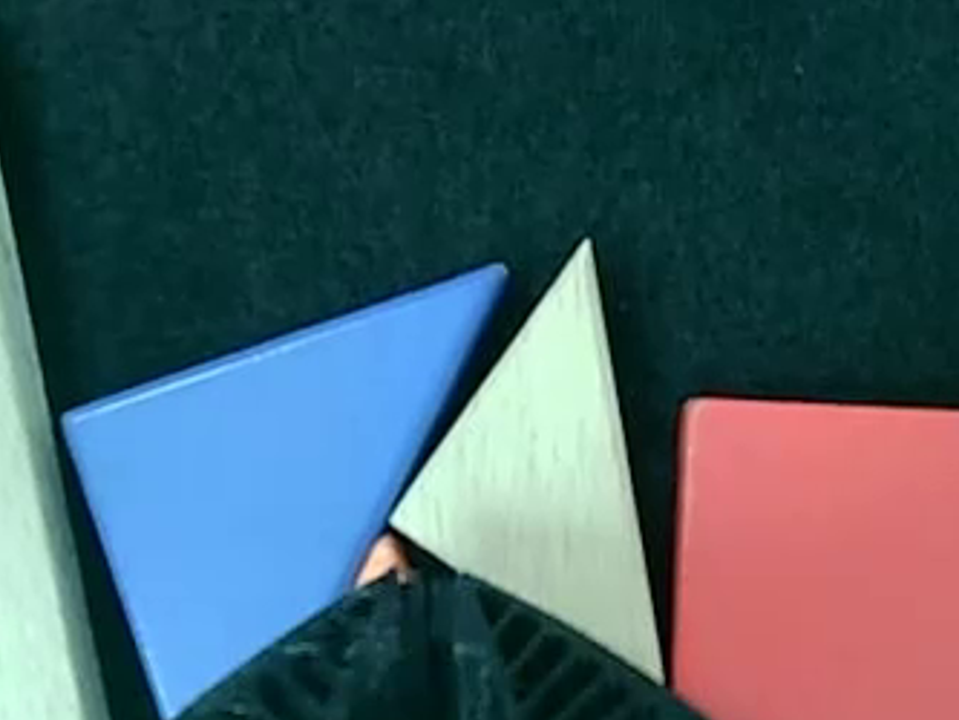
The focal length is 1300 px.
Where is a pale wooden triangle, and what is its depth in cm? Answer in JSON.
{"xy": [545, 488], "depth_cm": 13.2}
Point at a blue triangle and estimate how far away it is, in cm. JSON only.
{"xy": [280, 476], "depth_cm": 13.2}
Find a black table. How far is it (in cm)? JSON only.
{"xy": [923, 27], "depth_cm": 13.9}
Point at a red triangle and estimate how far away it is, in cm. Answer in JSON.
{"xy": [923, 571], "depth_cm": 13.1}
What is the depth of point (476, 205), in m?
0.14
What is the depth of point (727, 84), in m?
0.14
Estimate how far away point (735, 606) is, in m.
0.13
